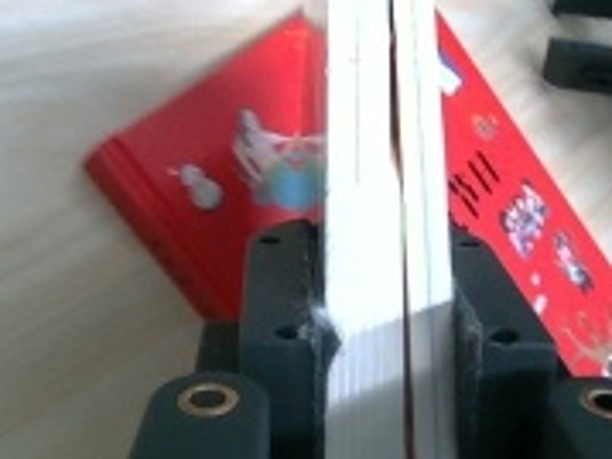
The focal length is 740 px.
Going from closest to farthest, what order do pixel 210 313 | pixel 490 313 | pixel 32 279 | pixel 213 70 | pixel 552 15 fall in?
pixel 490 313
pixel 32 279
pixel 210 313
pixel 213 70
pixel 552 15

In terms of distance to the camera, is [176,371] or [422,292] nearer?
[422,292]

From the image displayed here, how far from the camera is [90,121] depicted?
20.6cm

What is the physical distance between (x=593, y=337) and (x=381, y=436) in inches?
9.78

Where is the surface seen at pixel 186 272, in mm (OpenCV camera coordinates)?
(-32, 12, 200)

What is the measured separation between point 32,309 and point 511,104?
0.806ft

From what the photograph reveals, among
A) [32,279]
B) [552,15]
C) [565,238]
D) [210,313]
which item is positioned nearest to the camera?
[32,279]

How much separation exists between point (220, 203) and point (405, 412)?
0.14m

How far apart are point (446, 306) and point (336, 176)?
0.02 m

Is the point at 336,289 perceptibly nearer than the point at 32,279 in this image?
Yes

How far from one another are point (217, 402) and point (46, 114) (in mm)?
147

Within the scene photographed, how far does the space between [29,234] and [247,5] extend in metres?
0.12

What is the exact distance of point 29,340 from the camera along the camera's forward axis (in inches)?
6.97

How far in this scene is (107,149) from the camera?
7.65 inches

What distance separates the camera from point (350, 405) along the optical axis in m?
0.08

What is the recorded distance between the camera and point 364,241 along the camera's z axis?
91mm

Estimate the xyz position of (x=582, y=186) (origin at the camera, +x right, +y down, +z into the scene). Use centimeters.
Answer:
(13.5, -2.1, 36.2)

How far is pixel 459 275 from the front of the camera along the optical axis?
0.09m

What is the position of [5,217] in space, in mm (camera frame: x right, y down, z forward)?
(-75, -3, 183)

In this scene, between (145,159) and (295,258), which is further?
(145,159)

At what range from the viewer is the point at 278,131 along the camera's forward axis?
0.23 metres

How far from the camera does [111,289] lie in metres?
0.19

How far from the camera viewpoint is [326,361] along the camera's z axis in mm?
84
